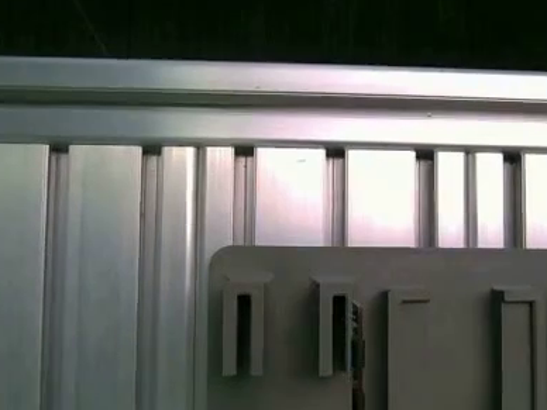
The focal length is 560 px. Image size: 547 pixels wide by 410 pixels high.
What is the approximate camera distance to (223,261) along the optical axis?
0.766 ft

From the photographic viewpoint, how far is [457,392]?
22.4 cm

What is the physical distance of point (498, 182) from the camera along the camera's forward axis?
0.242m

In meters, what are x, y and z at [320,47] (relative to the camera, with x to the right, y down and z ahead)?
(0.092, -0.302, 1.086)

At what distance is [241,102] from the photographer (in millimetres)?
252

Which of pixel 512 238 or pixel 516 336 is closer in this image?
pixel 516 336

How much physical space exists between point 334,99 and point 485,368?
133mm

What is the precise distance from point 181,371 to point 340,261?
0.082 metres

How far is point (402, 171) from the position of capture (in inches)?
9.58

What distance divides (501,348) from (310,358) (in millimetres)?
78

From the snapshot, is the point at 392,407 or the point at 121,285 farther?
the point at 121,285

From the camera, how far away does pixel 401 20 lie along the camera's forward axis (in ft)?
3.575

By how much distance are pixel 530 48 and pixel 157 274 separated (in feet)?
3.482

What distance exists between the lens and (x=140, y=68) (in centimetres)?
25.0

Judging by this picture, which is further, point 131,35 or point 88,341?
point 131,35

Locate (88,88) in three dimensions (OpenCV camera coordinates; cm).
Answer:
(-7.9, -5.0, 24.9)

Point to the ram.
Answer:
(355, 378)

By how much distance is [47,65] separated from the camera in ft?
0.821

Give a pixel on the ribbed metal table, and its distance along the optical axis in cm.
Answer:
[40, 321], 23.9 cm
